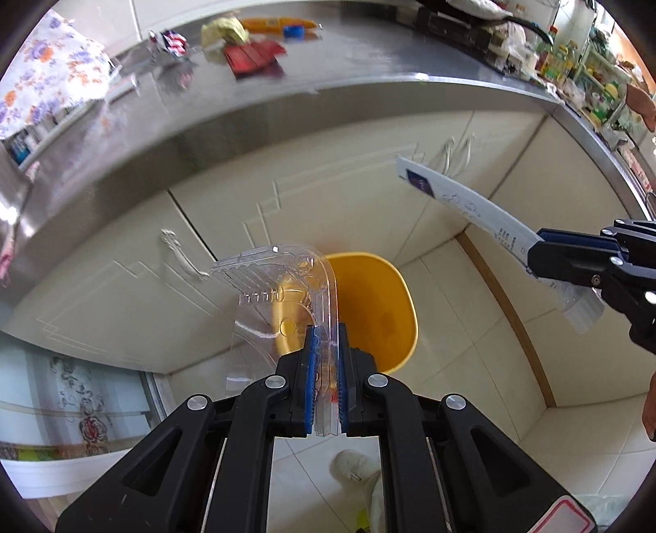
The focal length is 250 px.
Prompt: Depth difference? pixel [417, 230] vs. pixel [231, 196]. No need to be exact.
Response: By about 39 cm.

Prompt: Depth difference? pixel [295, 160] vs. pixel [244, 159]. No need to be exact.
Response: By about 3 cm.

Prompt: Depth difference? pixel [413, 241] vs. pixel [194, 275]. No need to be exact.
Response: By about 38 cm.

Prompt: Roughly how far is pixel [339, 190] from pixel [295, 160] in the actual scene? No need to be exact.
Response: Roughly 10 cm in a straight line.

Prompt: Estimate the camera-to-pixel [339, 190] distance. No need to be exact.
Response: It's about 33 cm away.

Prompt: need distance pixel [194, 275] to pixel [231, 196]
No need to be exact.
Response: I'd say 15 cm.

